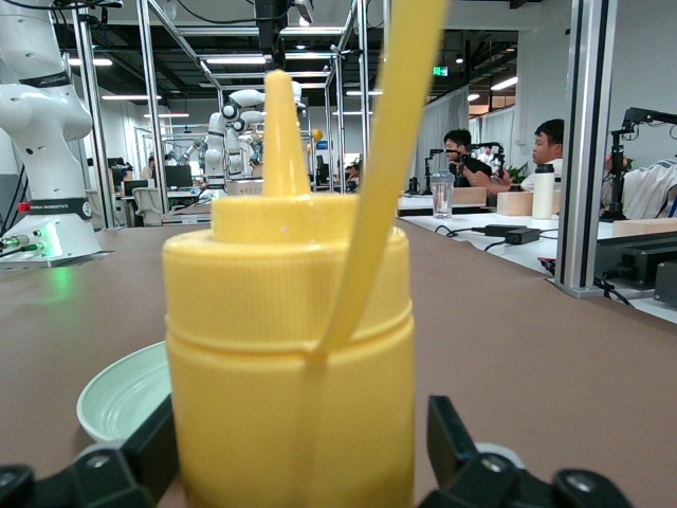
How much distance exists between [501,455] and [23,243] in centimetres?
112.9

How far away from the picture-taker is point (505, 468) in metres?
0.102

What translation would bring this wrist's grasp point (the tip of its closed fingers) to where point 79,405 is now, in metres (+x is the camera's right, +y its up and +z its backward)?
(-0.172, -0.045, -0.120)

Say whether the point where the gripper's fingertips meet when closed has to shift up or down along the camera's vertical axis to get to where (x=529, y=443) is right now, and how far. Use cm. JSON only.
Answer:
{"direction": "down", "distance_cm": 6.6}

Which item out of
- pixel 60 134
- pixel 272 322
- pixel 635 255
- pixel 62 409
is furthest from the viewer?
pixel 60 134

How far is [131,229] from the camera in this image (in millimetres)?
1579

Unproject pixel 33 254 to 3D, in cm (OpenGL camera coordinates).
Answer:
(-70.5, 0.3, -92.8)

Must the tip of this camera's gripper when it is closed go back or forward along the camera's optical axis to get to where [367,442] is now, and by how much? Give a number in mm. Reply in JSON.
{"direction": "back", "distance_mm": 63}

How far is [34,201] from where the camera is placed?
3.111 ft

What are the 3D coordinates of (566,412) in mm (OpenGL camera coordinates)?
(170, -118, -306)

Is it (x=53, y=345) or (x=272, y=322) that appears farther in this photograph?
(x=53, y=345)

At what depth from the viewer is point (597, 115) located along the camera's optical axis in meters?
0.556

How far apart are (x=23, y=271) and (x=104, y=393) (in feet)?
2.484

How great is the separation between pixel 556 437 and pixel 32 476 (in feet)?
0.962

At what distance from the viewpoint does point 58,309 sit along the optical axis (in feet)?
1.965

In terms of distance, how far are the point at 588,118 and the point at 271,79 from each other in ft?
1.944

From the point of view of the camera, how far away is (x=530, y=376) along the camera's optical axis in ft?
1.189

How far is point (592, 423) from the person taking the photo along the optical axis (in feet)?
0.953

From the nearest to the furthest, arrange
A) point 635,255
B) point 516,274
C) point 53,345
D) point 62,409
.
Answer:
1. point 62,409
2. point 53,345
3. point 635,255
4. point 516,274

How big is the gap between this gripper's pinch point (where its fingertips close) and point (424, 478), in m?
0.125

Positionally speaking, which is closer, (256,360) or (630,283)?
(256,360)

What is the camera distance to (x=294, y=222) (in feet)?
0.309

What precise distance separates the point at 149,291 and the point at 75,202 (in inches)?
18.75

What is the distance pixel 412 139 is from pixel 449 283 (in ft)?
2.065

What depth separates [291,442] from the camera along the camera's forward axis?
0.096 m

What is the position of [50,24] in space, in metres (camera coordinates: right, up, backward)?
(-0.670, 0.532, -0.935)
